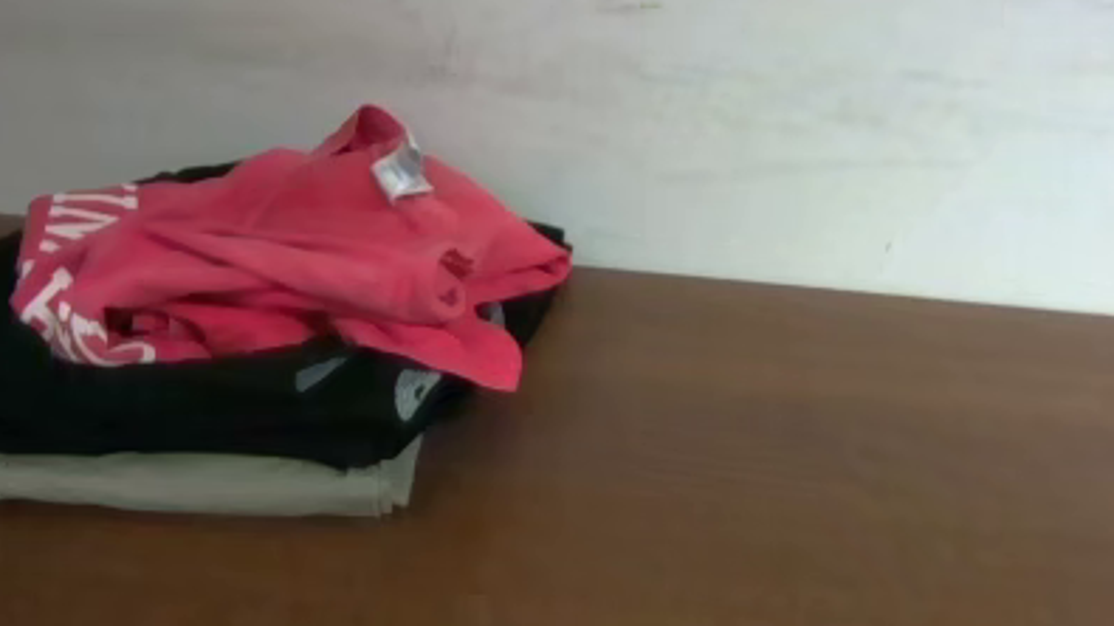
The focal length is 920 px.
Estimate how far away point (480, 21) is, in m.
0.562
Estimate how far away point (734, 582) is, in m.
0.371
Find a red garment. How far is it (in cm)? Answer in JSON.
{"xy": [241, 263], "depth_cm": 39.8}
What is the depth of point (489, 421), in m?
0.460
